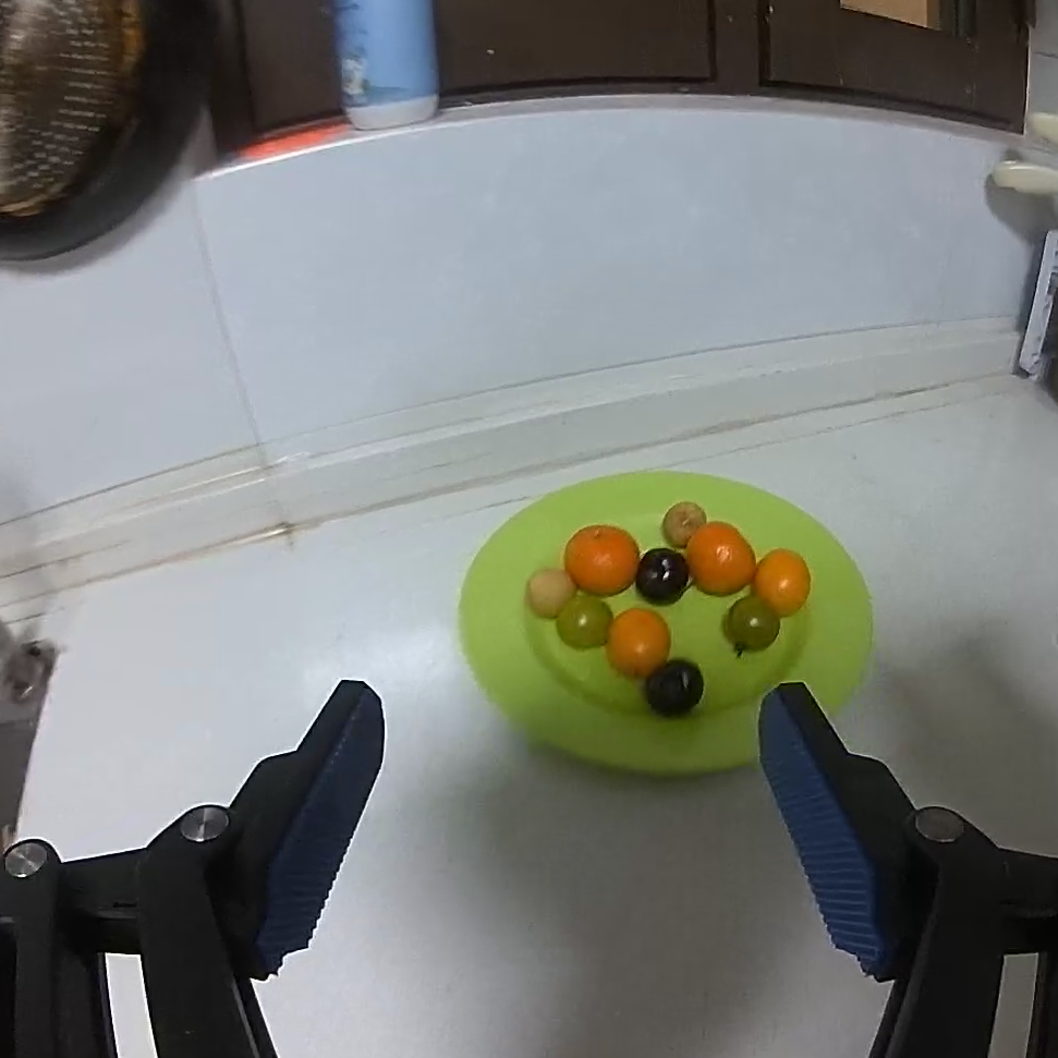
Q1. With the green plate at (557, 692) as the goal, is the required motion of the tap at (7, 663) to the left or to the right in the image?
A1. right

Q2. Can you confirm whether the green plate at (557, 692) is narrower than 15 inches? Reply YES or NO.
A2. YES

